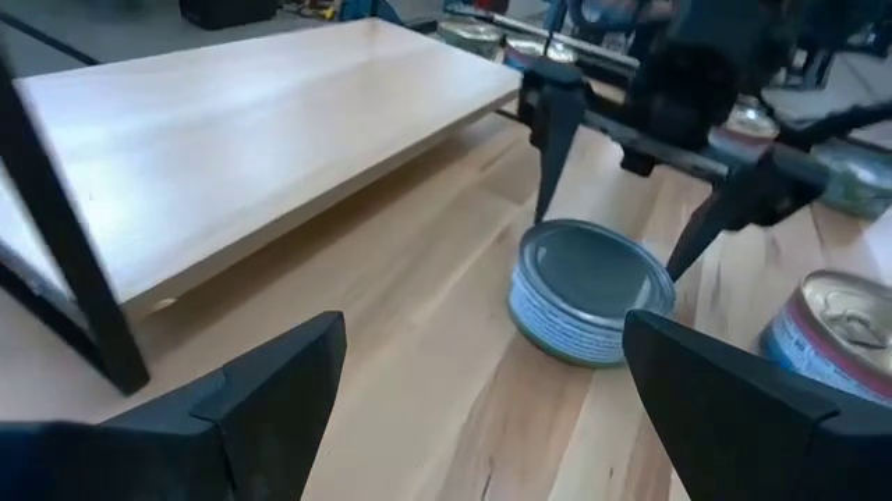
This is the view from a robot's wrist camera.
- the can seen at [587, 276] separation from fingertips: 14 cm
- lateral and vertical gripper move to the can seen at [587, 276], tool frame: right 6 cm; down 4 cm
